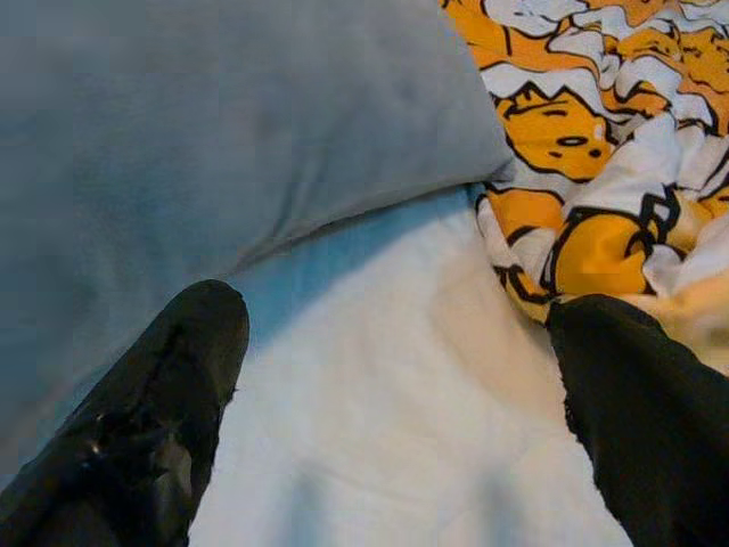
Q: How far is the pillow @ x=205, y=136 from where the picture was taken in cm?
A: 18.5cm
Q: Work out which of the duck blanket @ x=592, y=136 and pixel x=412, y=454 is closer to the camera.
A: pixel x=412, y=454
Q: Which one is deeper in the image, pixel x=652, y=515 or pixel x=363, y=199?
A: pixel x=363, y=199
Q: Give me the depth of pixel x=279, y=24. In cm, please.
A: 21.6cm
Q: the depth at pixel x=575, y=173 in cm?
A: 36.2cm
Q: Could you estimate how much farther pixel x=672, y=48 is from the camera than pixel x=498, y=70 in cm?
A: 7.8cm
